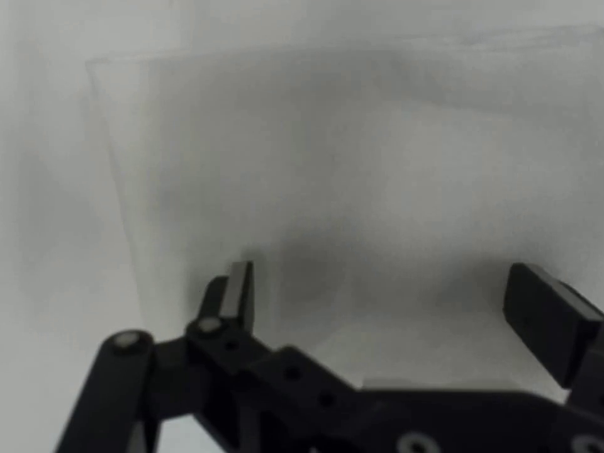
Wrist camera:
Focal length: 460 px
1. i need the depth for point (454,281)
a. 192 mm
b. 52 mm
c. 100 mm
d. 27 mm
a
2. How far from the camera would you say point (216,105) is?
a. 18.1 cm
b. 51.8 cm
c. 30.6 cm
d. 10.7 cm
a
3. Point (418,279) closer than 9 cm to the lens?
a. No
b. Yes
a
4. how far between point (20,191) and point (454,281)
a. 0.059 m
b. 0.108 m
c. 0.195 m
c
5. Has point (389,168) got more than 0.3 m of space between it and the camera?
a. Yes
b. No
b
